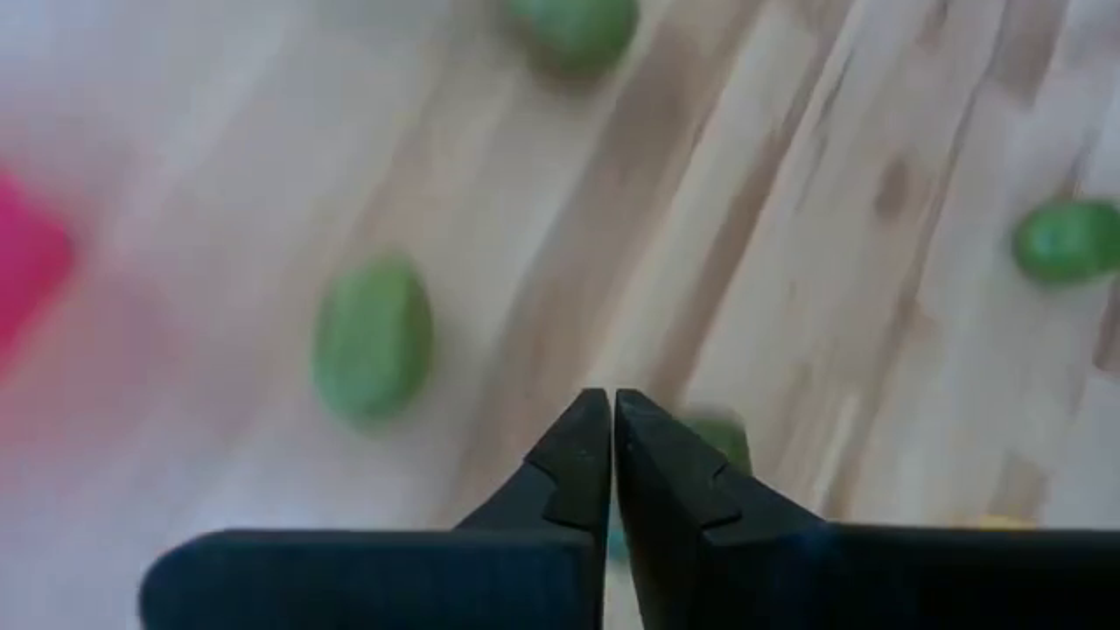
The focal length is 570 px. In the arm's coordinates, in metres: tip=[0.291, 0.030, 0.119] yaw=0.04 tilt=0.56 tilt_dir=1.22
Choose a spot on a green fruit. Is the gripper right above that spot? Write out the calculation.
Green fruit: pixel (371, 361)
Going straight down, the gripper lands at: (515, 416)
Error right in the image ~ -0.054 m
Error up in the image ~ 0.018 m
Image right, in the arm's axes = (cos(yaw), sin(yaw)) = (cos(0.04), sin(0.04)) = (0.999, 0.040)
Image up, in the arm's axes = (-sin(yaw), cos(yaw)) = (-0.040, 0.999)
Move = error right * image right + error up * image up = -0.054 * (0.999, 0.040) + 0.018 * (-0.040, 0.999) = (-0.055, 0.016) m
Goal = tip + move = (0.291, 0.030) + (-0.055, 0.016) = (0.236, 0.046) m
Length of the move = sqrt((-0.055)**2 + 0.016**2) = 0.057 m
Lined up (within 0.02 m)? 0.057 >= 0.02, so no
